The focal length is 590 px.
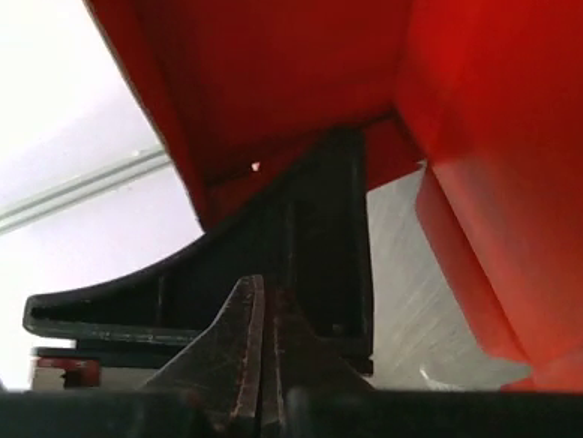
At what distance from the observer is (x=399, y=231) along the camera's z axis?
281 millimetres

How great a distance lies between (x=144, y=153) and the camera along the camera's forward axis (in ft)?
3.100

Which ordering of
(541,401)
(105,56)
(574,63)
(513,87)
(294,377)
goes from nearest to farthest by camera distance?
(541,401) < (294,377) < (574,63) < (513,87) < (105,56)

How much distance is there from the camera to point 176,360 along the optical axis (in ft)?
0.308

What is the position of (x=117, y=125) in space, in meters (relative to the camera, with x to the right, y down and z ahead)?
(-0.253, -0.136, 0.849)

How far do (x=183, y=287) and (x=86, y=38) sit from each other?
582 millimetres

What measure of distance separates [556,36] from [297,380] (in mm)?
89

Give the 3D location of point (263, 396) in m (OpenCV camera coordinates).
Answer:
(-0.004, 0.024, 0.079)

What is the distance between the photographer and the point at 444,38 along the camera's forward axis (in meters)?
0.163

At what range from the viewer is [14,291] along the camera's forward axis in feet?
2.906

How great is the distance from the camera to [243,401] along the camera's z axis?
76 millimetres

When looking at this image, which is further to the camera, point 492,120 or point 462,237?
point 462,237

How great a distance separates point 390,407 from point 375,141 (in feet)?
0.592

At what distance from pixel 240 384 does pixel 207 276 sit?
0.314 feet

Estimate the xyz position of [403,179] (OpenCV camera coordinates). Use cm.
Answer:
(4.7, -1.6, 24.7)

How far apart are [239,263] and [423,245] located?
107 millimetres

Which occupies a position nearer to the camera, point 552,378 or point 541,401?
point 541,401

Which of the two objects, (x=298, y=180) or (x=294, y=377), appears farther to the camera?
(x=298, y=180)

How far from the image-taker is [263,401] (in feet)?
0.255

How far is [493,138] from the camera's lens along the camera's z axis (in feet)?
0.523

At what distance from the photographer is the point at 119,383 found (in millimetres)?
172

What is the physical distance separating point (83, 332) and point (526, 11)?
13.7 centimetres

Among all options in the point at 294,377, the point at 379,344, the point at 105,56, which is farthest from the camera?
the point at 105,56
